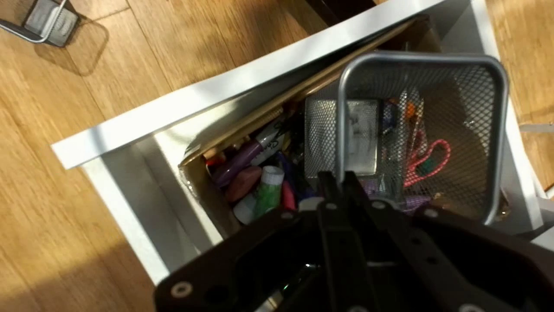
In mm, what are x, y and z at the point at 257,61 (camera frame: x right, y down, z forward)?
(-14, -63, 208)

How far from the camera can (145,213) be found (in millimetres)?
234

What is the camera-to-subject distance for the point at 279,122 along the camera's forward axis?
26.9 cm

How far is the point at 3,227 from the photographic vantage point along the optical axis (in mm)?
594

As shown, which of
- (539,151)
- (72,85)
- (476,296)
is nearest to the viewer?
(476,296)

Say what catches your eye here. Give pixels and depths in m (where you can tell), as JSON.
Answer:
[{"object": "pulled-out drawer", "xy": [207, 92], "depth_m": 0.199}, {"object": "pen holder", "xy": [459, 103]}, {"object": "wooden floor", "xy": [152, 52], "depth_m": 0.615}, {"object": "purple marker", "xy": [238, 166], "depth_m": 0.264}, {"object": "white-capped green bottle", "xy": [268, 193], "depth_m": 0.273}, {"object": "cardboard box", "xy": [214, 201], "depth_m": 0.260}]

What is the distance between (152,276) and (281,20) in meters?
0.587

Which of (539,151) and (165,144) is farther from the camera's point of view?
(539,151)

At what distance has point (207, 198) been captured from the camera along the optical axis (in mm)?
243

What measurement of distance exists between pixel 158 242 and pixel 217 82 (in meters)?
0.122

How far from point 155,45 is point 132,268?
45.6 centimetres

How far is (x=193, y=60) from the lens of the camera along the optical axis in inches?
24.98

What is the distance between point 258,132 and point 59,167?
1.698ft

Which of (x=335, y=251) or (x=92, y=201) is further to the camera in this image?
(x=92, y=201)

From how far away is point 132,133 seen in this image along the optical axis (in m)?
0.184

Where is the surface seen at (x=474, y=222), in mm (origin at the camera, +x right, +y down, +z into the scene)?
(71, 23, 115)

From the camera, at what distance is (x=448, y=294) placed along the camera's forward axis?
7.3 cm

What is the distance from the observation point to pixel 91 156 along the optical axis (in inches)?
7.17
